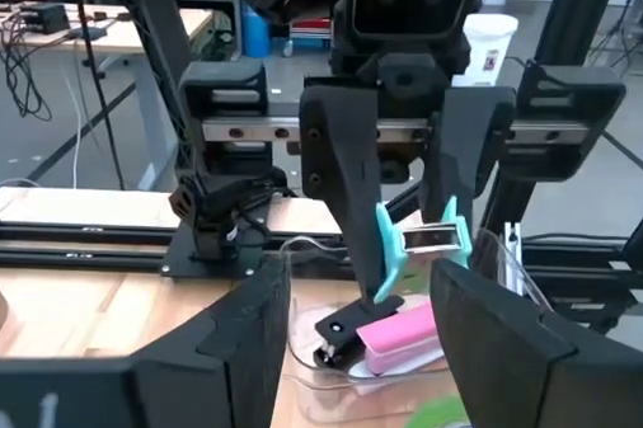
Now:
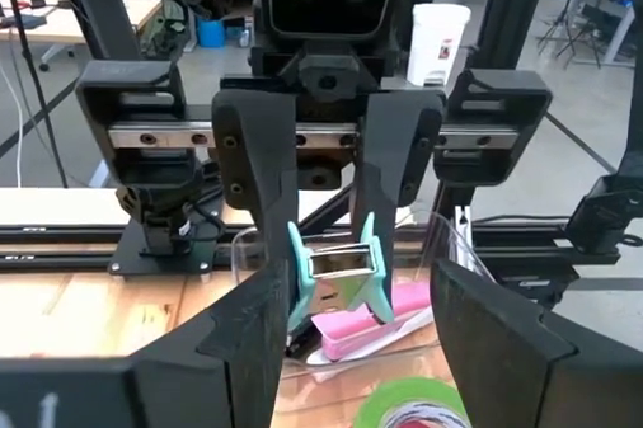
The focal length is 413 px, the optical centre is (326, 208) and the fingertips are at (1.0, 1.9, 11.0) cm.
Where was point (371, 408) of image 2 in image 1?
[416, 425]
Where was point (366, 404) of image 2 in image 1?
[411, 421]
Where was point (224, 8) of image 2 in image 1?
[294, 12]
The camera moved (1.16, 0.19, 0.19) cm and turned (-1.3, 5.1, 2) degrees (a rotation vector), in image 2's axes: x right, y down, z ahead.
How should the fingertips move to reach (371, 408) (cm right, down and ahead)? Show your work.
Match in image 1: (416, 425)
Lens distortion: small, but there's too little parallax to triangulate reliably
Depth ~ 33.3 cm
Right of the camera = (x - centre x) * depth / focal length = (371 - 326) * 33.3 / 413 = 3.6 cm
Down from the camera = (y - centre y) * depth / focal length = (408 - 208) * 33.3 / 413 = 16.1 cm
From the fingertips = (right, down, depth) - fingertips = (3.6, 16.1, 33.3) - (1.0, 1.9, 11.0) = (2.6, 14.2, 22.3) cm
Would closing now pinch that exact spot? no
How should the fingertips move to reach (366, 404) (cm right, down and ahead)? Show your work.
Match in image 1: (411, 421)
Lens distortion: small
Corrected for the turn = (411, 421) rotated by (1.3, -5.1, -2) degrees = (380, 404)
Parallax in x = 380 - 366 = 14 px
Pixels from centre = 380 - 326 = 54 px
Depth = (focal length * move right - pixels from centre * move ahead) / parallax = (413 * 1.16 - 54 * 0.19) / 14 = (479.08 - 10.26) / 14 = 468.82 / 14 = 33.5 cm
Right of the camera = (x - centre x) * depth / focal length = (366 - 326) * 33.5 / 413 = 3.2 cm
Down from the camera = (y - centre y) * depth / focal length = (404 - 208) * 33.5 / 413 = 15.9 cm
From the fingertips = (right, down, depth) - fingertips = (3.2, 15.9, 33.5) - (1.0, 1.9, 11.0) = (2.2, 14.0, 22.5) cm
Would closing now pinch that exact spot? no
